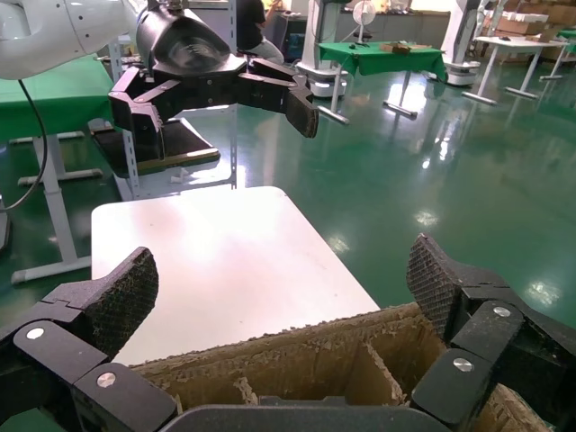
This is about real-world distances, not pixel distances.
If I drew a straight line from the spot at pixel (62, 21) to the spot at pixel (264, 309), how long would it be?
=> Around 62.3 cm.
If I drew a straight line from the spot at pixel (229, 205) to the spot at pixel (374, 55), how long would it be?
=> Around 274.7 cm.
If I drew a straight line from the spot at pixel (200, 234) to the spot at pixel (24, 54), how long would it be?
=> Around 63.8 cm.
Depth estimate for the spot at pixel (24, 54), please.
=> Estimated at 48.1 cm.
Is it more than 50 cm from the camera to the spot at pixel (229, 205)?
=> yes
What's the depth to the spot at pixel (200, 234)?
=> 105.4 cm from the camera.
